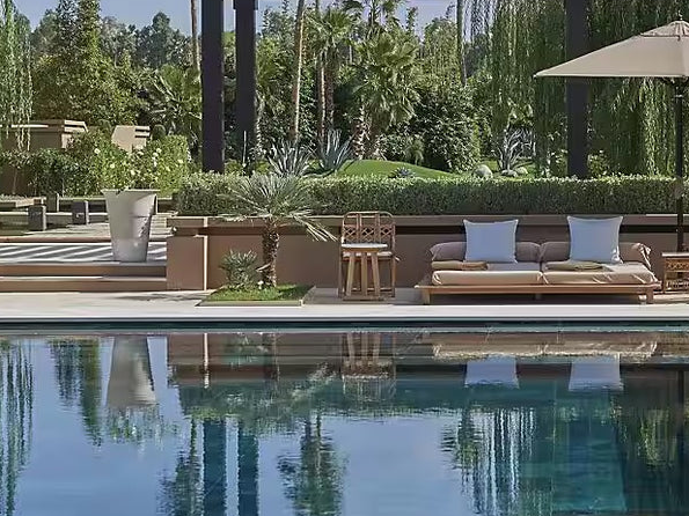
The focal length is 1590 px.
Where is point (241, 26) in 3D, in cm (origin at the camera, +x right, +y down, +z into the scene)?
(-127, -288, 1972)

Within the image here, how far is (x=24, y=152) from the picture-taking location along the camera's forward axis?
3712 cm

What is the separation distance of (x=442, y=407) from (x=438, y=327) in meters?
3.95

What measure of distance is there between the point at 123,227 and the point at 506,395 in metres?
8.63

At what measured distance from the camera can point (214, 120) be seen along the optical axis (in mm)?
18957

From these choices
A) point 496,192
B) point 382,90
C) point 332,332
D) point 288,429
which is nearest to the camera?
point 288,429

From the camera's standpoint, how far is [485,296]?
629 inches

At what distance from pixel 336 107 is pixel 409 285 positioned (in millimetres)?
40835

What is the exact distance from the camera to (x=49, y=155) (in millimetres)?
35397

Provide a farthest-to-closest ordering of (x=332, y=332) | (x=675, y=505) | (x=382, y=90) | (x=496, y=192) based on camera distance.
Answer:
(x=382, y=90), (x=496, y=192), (x=332, y=332), (x=675, y=505)

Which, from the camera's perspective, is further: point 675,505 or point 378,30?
point 378,30

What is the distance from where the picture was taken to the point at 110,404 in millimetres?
10740

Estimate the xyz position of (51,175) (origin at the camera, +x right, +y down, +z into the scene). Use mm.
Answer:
(-6367, -1818, 35192)

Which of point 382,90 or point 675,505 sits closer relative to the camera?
point 675,505

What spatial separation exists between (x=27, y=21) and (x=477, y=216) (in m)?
13.3

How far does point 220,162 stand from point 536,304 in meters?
5.00

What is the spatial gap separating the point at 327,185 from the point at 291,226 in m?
0.59

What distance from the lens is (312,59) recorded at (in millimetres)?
56532

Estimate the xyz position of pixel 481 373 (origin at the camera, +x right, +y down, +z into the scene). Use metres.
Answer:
(0.99, 0.84, 11.56)

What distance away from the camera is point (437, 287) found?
1557 cm

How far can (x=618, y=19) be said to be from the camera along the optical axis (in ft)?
67.9

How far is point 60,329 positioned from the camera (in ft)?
48.2

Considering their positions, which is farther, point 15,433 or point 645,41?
point 645,41
